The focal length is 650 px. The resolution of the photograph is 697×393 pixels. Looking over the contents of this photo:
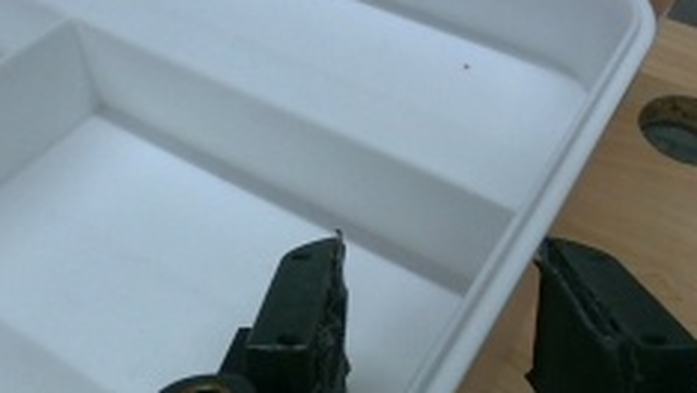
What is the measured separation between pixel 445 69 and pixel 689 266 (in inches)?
4.92

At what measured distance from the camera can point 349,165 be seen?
182mm

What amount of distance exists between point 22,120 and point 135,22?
0.069m

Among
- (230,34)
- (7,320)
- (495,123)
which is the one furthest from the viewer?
(230,34)

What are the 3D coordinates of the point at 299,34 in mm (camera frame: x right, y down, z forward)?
(-18, -61, 253)

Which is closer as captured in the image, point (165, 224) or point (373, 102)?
point (165, 224)

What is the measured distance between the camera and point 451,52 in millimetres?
243

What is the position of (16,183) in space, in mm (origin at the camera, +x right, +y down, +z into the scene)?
(-105, -4, 213)

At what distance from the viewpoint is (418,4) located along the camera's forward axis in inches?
9.85

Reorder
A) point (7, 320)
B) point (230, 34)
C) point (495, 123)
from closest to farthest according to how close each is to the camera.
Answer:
point (7, 320), point (495, 123), point (230, 34)

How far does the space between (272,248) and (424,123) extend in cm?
6.9

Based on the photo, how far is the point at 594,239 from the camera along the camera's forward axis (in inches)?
10.22

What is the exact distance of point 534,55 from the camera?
234 mm

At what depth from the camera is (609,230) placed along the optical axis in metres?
0.262

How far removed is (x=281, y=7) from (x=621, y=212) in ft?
0.534

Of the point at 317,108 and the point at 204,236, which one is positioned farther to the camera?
the point at 317,108

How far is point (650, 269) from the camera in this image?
248mm

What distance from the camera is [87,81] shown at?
0.224 metres

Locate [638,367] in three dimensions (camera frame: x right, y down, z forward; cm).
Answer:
(3.1, 1.8, 6.6)

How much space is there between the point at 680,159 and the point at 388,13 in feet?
0.505

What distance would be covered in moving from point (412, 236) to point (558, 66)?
9.4 centimetres

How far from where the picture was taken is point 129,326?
178 mm
